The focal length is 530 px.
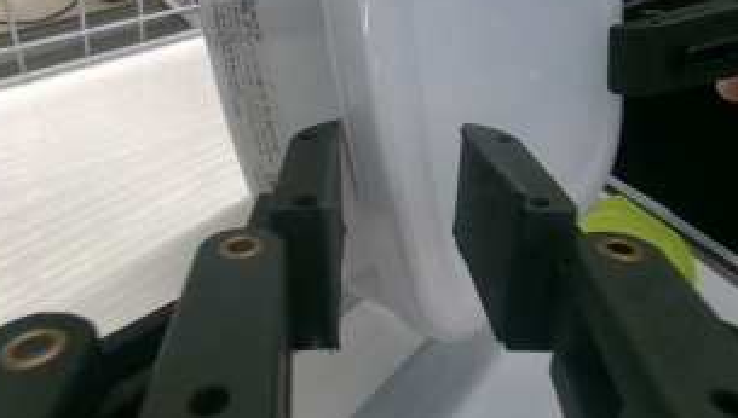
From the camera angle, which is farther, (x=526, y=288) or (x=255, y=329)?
(x=526, y=288)

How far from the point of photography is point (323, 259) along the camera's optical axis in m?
0.085

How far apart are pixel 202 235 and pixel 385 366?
0.550ft

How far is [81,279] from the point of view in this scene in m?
0.357

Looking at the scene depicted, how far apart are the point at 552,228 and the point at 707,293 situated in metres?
0.516

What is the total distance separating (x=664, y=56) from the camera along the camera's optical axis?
0.189 m

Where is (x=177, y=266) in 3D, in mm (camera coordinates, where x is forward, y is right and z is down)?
(376, -136, 41)

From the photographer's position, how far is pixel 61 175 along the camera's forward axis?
0.410 meters

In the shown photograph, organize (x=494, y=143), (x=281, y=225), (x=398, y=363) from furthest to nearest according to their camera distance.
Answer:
(x=398, y=363) → (x=494, y=143) → (x=281, y=225)

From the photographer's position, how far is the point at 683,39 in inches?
7.28

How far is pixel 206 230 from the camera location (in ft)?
1.325

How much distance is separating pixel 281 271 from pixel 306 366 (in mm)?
291

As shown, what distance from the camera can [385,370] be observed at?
0.358 m

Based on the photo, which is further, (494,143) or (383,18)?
(383,18)

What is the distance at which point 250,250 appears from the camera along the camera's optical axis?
7.7cm

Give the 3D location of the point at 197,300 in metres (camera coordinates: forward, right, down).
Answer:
(0.066, -0.022, 0.011)

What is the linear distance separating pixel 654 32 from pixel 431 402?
0.274 m

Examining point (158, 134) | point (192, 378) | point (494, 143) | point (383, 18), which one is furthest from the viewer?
point (158, 134)

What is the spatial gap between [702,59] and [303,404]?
0.911ft

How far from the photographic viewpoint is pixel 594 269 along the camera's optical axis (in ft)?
0.243

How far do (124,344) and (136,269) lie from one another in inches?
12.85

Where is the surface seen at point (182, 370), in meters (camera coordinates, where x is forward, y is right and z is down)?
(0.056, -0.020, 0.017)

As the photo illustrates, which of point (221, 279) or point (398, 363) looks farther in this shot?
point (398, 363)
